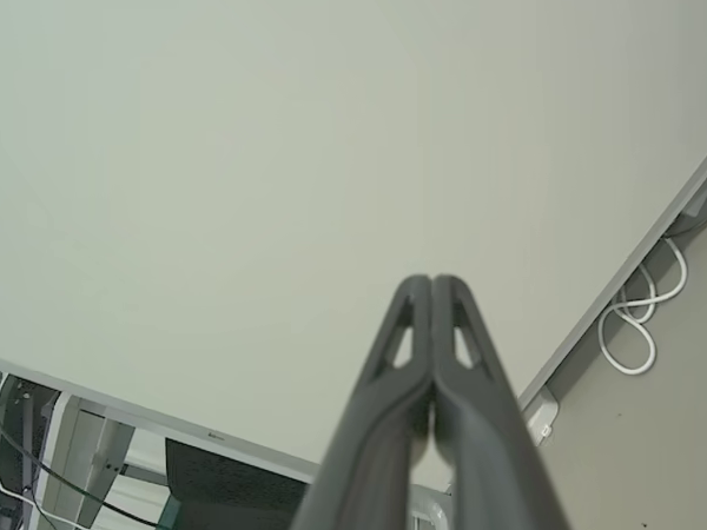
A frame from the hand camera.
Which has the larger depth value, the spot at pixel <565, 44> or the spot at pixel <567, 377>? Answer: the spot at pixel <567, 377>
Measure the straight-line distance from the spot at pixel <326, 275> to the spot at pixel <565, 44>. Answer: about 0.441 metres
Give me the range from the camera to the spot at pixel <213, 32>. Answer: about 0.688 metres
